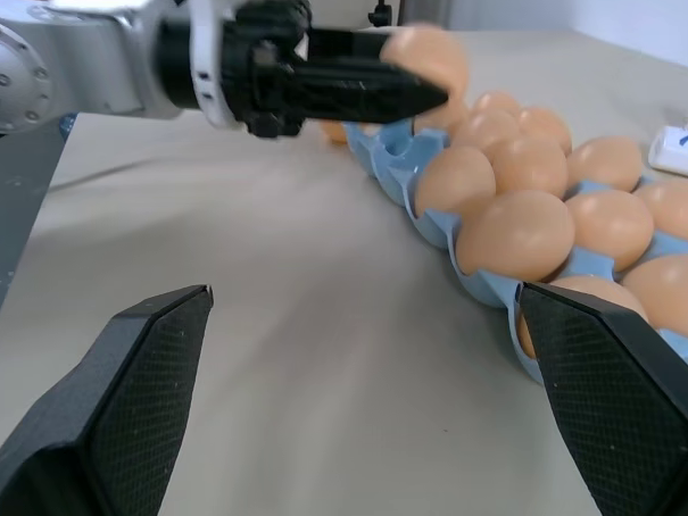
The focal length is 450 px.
<question>Compute the depth of the egg carton seen at column 384, row 149 in camera coordinates.</question>
<answer>29 centimetres</answer>
<question>Which lies at a shorter distance from the camera: the spot at pixel column 55, row 61 or the spot at pixel column 398, row 223?</question>
<answer>The spot at pixel column 55, row 61</answer>
<question>Tell me the distance between the camera and the spot at pixel column 432, row 207.</question>
<answer>23 centimetres</answer>
